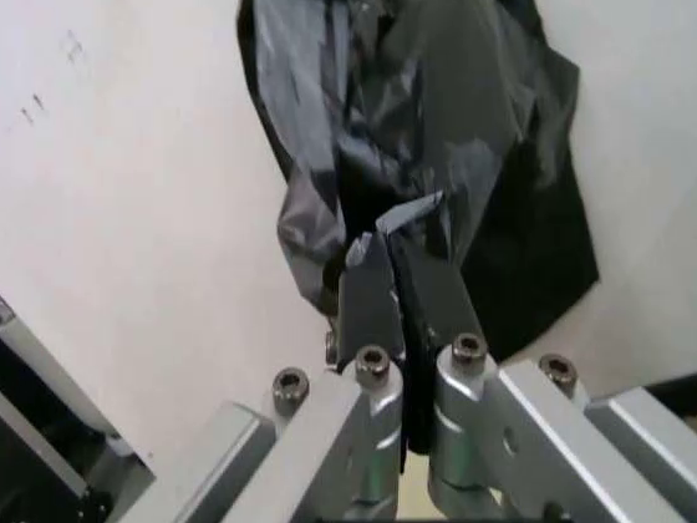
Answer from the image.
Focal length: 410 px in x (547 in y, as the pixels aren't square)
camera proximity point (269,338) vs point (657,54): point (657,54)
nearer item, point (117,260) vs point (604,18): point (604,18)
point (224,333)–point (269,338) distance (millimetres): 73
point (82,138) depth (millimetres): 523
point (624,285) z distance from camera (millimetres): 408
3D dist point (657,54) to point (604,18) (millimetres): 49
measured depth of point (224,333) (millimetres): 599
